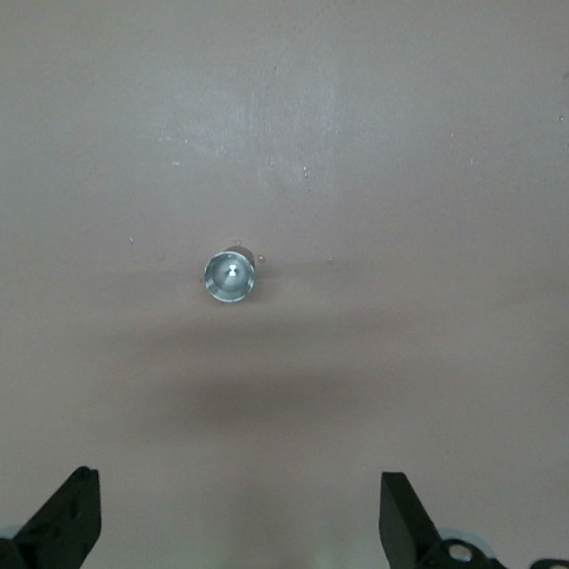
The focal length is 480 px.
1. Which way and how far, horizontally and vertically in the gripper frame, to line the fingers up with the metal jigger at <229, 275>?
left 3.1 centimetres; up 5.9 centimetres
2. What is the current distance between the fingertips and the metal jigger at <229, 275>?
30.8 centimetres
